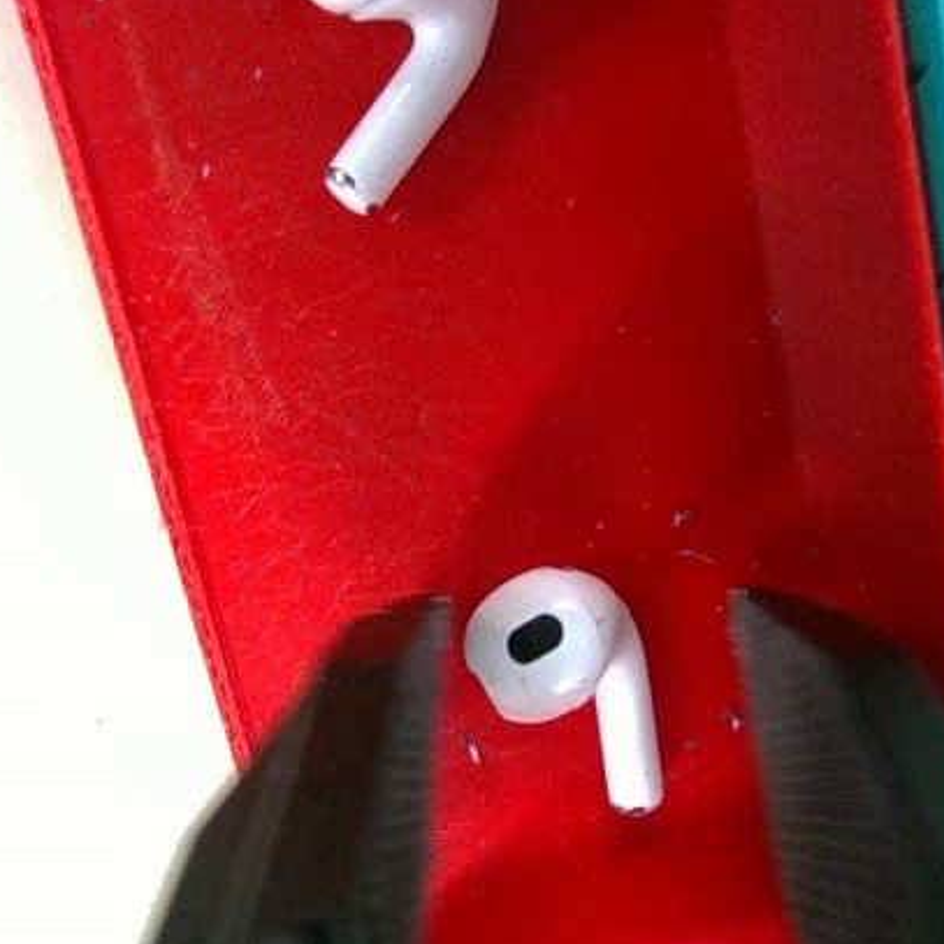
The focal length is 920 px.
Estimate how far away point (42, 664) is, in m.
0.116
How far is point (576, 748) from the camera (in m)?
0.113
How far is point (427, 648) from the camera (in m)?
0.084
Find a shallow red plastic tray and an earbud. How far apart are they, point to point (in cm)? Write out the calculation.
Shallow red plastic tray: pixel (629, 339), depth ≈ 10.6 cm
Earbud: pixel (550, 638), depth ≈ 10.2 cm
Offset across the image ≈ 3.5 cm
Depth offset = 10.6 - 10.2 = 0.4 cm
Straight-line distance = sqrt(offset across the image^2 + depth offset^2) = sqrt(3.5^2 + 0.4^2) = 3.5 cm
